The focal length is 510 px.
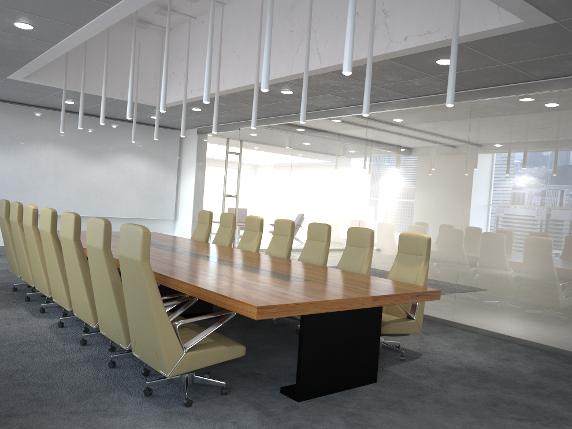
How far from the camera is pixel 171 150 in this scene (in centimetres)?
1411

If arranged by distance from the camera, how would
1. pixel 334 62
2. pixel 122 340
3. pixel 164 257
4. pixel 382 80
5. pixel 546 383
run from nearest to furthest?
pixel 122 340 < pixel 546 383 < pixel 164 257 < pixel 334 62 < pixel 382 80

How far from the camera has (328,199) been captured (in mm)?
9751

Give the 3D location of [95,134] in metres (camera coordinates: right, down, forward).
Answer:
(-4.75, -2.00, 12.76)

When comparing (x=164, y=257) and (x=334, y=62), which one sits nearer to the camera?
(x=164, y=257)

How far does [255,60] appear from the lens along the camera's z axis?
8.05 metres

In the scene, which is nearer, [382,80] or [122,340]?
[122,340]

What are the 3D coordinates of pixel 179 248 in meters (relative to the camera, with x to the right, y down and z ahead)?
(-1.52, 0.49, 7.33)

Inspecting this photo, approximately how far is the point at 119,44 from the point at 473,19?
23.6 ft

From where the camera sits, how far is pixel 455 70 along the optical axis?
4581 millimetres

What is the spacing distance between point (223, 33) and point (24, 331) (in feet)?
18.7

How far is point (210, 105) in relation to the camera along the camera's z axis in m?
10.3

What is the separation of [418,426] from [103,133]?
11171 mm

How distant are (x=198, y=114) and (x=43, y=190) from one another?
4155mm

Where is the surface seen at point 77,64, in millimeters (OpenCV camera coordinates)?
(-3879, -2787, 9535)

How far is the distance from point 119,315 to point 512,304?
5.17m

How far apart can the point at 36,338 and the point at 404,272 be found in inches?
167

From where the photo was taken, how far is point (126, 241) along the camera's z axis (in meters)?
3.98

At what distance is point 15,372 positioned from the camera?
4.48m

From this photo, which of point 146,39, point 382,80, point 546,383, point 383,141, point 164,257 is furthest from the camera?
point 146,39

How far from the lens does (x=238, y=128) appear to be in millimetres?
12169

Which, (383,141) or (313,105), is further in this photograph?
(313,105)

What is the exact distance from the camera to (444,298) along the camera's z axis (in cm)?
775
